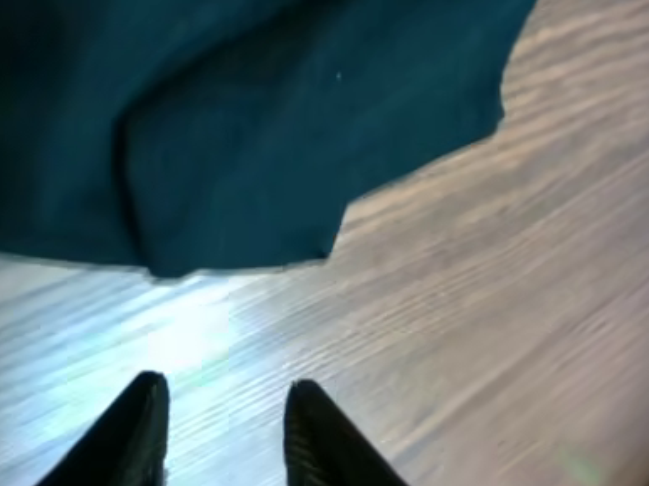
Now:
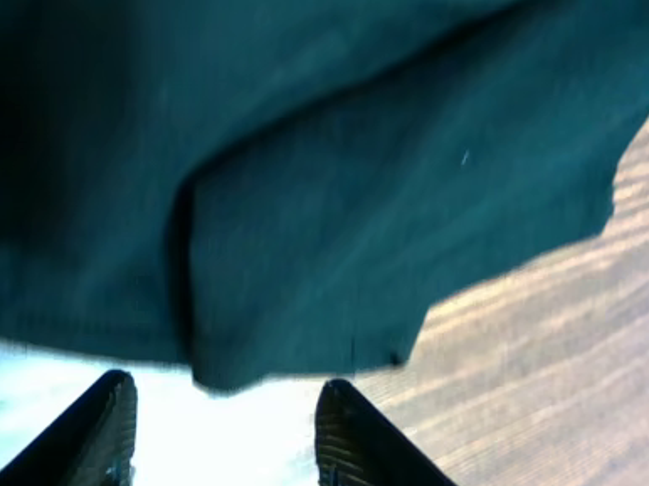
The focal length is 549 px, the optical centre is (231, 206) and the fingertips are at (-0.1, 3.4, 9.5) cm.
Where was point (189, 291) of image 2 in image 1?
[131, 207]
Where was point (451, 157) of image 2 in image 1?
[326, 77]
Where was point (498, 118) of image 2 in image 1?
[367, 42]
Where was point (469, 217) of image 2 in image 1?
[366, 129]
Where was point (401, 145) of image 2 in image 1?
[283, 71]
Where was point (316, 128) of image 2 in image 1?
[219, 66]
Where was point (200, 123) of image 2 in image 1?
[125, 70]
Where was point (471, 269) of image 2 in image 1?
[376, 173]
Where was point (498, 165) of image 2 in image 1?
[370, 81]
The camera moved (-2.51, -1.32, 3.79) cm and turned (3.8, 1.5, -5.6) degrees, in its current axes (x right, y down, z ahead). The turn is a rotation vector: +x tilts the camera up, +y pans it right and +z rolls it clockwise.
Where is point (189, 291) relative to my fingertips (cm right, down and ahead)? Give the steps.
Same point in image 1: (131, 207)
Lens distortion: small
Corrected for the turn = (131, 207) rotated by (-3.8, -1.5, 5.6) degrees = (115, 233)
Parallax in x = 115 - 189 = -74 px
Pixels from centre = 115 - 231 = -116 px
Depth = (focal length * move right - pixels from centre * move ahead) / parallax = (549 * (-2.51) - (-116) * 3.79) / (-74) = (-1377.99 - (-439.64)) / (-74) = -938.35 / (-74) = 12.7 cm
Right of the camera = (x - centre x) * depth / focal length = (189 - 231) * 12.7 / 549 = -1.0 cm
Down from the camera = (y - centre y) * depth / focal length = (291 - 206) * 12.7 / 549 = 2.0 cm
From the fingertips = (right, down, depth) - fingertips = (-1.0, 2.0, 12.7) - (-0.1, 3.4, 9.5) = (-0.9, -1.4, 3.2) cm
Would closing now pinch that exact spot? no
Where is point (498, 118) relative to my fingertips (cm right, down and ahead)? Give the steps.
Same point in image 1: (367, 42)
Lens distortion: small
Corrected for the turn = (367, 42) rotated by (-3.8, -1.5, 5.6) degrees = (363, 95)
Parallax in x = 363 - 498 = -135 px
Pixels from centre = 363 - 231 = 132 px
Depth = (focal length * move right - pixels from centre * move ahead) / parallax = (549 * (-2.51) - 132 * 3.79) / (-135) = (-1377.99 - 500.28) / (-135) = -1878.27 / (-135) = 13.9 cm
Right of the camera = (x - centre x) * depth / focal length = (498 - 231) * 13.9 / 549 = 6.8 cm
Down from the camera = (y - centre y) * depth / focal length = (118 - 206) * 13.9 / 549 = -2.2 cm
From the fingertips = (right, down, depth) - fingertips = (6.8, -2.2, 13.9) - (-0.1, 3.4, 9.5) = (6.9, -5.6, 4.4) cm
Would closing now pinch that exact spot? no
